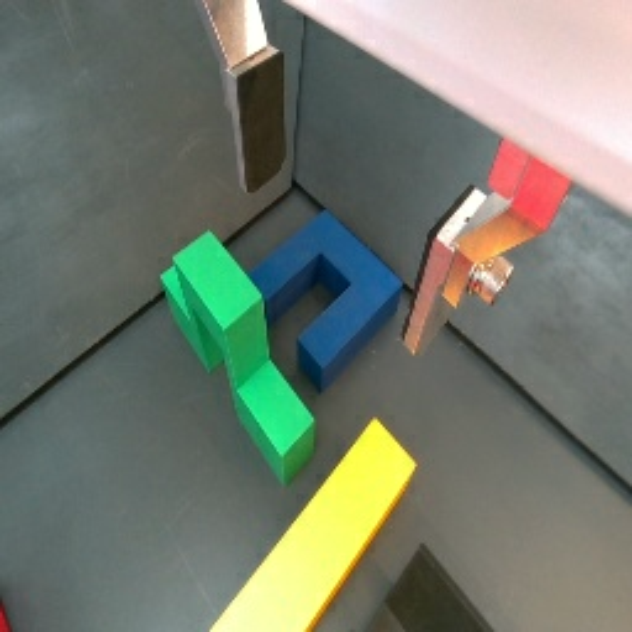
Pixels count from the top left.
Estimate the distance between the camera and the green stepped block at (235, 346).

24.9 cm.

In this image, which is closer: the spot at pixel (351, 302) or the spot at pixel (440, 601)?

The spot at pixel (440, 601).

So how far away from us is the spot at pixel (290, 97) in this picture?

42.3 cm.

If I'm looking through this camera, how far away is the spot at pixel (65, 270)?

32.0 cm.

The spot at pixel (566, 332) — depth?

30.5 cm.

Please estimate how far the spot at pixel (455, 119) lies from the green stepped block at (235, 346).

25.1 cm.

